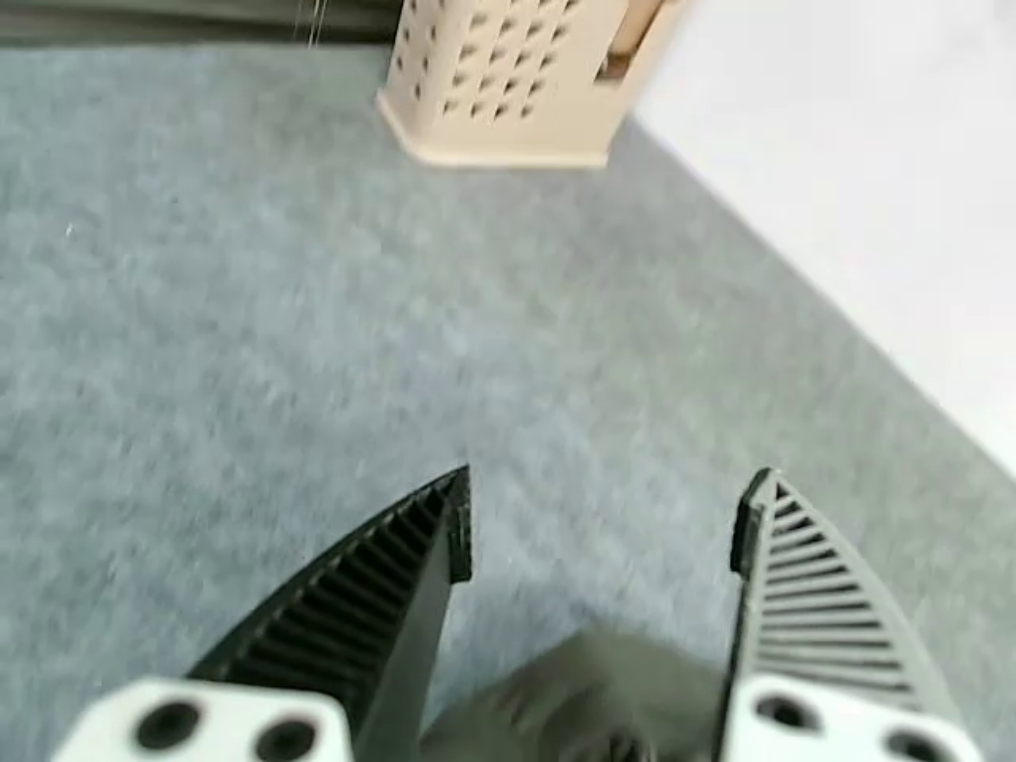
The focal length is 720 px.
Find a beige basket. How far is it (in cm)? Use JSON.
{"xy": [504, 80], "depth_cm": 37.5}
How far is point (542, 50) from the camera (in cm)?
36.9
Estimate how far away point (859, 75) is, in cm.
41.1
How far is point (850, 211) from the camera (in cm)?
43.7
